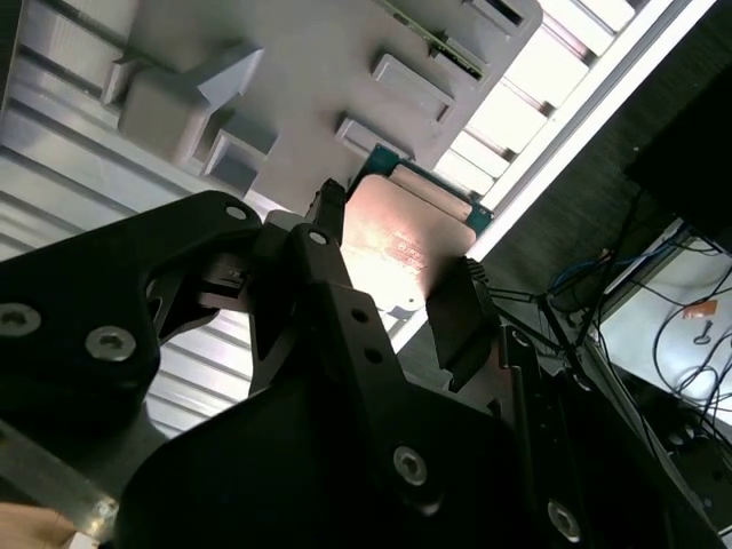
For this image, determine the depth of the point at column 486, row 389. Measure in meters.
0.11 meters
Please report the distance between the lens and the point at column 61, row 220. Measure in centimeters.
37 centimeters
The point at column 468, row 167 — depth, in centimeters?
34 centimeters
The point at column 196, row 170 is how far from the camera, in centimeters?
34 centimeters
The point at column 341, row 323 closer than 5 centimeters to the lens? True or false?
false
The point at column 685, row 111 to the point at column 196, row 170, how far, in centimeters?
122 centimeters
